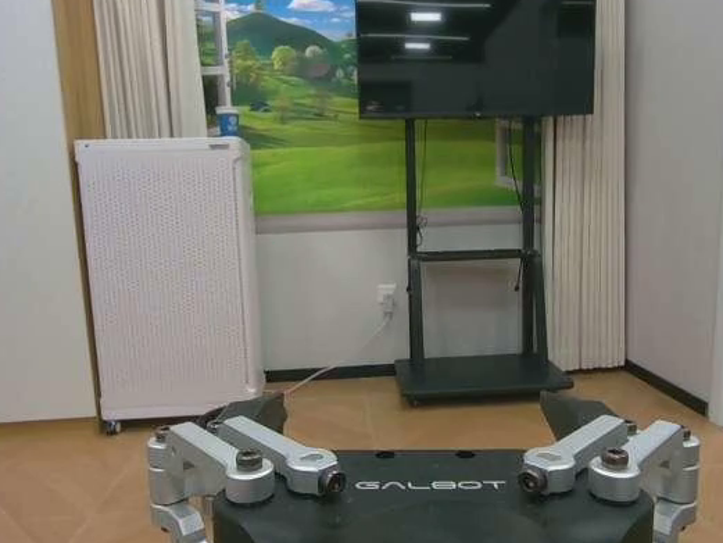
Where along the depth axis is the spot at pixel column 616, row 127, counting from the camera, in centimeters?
232.0 centimeters or so.
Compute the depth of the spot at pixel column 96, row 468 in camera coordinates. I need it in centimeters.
It's 175.4 centimeters away.
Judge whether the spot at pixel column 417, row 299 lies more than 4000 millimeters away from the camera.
no
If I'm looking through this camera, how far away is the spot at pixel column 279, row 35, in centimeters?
Roughly 232.8 centimeters from the viewpoint.
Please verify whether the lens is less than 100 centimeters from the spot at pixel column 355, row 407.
no
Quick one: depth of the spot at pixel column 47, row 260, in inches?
Roughly 75.4 inches.
